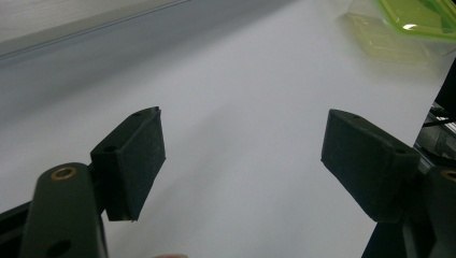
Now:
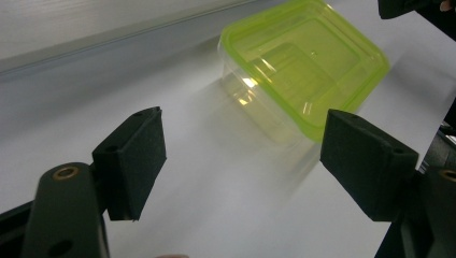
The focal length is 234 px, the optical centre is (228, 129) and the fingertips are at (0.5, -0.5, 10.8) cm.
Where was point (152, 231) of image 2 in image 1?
[152, 227]
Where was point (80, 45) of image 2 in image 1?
[71, 30]
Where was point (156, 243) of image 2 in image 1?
[157, 238]
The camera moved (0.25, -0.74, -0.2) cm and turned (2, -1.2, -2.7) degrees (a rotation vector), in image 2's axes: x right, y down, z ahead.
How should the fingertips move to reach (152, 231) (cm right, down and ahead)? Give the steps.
In image 1: (152, 227)
Lens distortion: small
Without the rotation = (152, 227) rotated by (-2, 1.2, 2.7) degrees = (152, 232)
Parallax in y = 232 − 231 = 1 px, too small to triangulate
Depth by eye ≈ 14.1 cm
Right of the camera = (x − centre x) × depth / focal length = (152 − 228) × 14.1 / 234 = -4.6 cm
Down from the camera = (y − centre y) × depth / focal length = (231 − 129) × 14.1 / 234 = 6.1 cm
From the fingertips = (right, down, depth) − fingertips = (-4.6, 6.1, 14.1) − (0.5, -0.5, 10.8) = (-5.1, 6.6, 3.3) cm
Is that point where the fingertips would close? no
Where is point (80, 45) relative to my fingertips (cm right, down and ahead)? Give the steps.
In image 1: (71, 30)
Lens distortion: small
Without the rotation = (71, 30) rotated by (-2, 1.2, 2.7) degrees = (85, 34)
Parallax in y = 34 − 45 = -11 px
Pixels from centre = 34 − 129 = -95 px
Depth = (focal length × move down − pixels from centre × move ahead) / parallax = (234 × (-0.74) − (-95) × (-0.2)) / (-11) = (-173.16 − 19) / (-11) = -192.16 / (-11) = 17.5 cm
Right of the camera = (x − centre x) × depth / focal length = (80 − 228) × 17.5 / 234 = -11.1 cm
Down from the camera = (y − centre y) × depth / focal length = (45 − 129) × 17.5 / 234 = -6.3 cm
From the fingertips = (right, down, depth) − fingertips = (-11.1, -6.3, 17.5) − (0.5, -0.5, 10.8) = (-11.6, -5.8, 6.7) cm
Is that point where the fingertips would close? no
